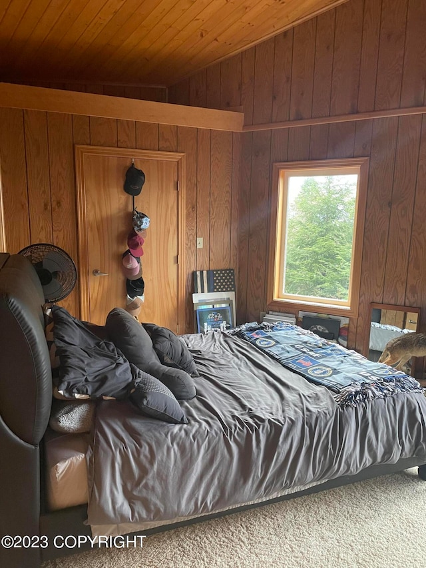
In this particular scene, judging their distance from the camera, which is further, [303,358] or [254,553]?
[303,358]

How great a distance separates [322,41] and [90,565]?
4086 millimetres

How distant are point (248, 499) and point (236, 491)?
0.08 metres

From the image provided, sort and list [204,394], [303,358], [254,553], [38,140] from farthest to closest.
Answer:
[38,140], [303,358], [204,394], [254,553]

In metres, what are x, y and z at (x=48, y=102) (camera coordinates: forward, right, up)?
(3.54, -1.31, 1.44)

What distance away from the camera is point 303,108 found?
401cm

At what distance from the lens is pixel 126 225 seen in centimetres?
402

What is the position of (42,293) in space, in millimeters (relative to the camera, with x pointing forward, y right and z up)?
(2561, -984, -54)

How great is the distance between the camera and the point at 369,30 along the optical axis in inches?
142

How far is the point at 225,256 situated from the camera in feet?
14.8

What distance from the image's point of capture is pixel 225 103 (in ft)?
14.4

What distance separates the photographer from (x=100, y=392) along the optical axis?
6.16ft

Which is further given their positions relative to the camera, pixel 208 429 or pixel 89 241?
pixel 89 241

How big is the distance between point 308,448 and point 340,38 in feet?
11.0

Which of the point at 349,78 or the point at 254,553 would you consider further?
the point at 349,78

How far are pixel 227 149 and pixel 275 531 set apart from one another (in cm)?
336

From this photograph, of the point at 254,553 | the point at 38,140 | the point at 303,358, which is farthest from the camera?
the point at 38,140

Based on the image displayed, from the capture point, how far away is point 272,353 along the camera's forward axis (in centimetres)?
293

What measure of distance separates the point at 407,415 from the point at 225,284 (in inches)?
96.1

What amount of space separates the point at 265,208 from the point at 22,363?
319cm

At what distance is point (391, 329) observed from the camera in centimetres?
379

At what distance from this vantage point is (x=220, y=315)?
4457mm

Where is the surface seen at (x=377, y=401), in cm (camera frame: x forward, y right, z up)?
(228, 85, -60)
